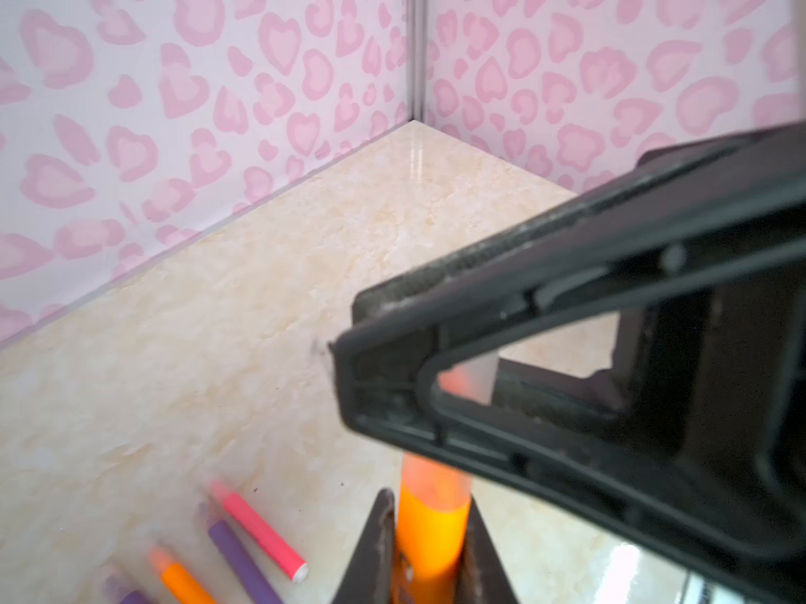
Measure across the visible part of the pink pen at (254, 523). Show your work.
Real size ≈ 12.7 cm
Edges: (213, 480), (304, 577)
Apparent size = √((304 - 213)² + (577 - 480)²) = 133 px
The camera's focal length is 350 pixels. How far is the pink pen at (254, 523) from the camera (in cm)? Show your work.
Distance = focal length · real size / apparent size = 350 · 12.7 / 133 = 33.4 cm
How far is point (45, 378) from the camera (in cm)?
40.3
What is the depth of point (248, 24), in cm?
49.3
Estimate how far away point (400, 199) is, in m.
0.616
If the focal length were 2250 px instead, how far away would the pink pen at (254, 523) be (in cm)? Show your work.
Distance = focal length · real size / apparent size = 2250 · 12.7 / 133 = 214.8 cm
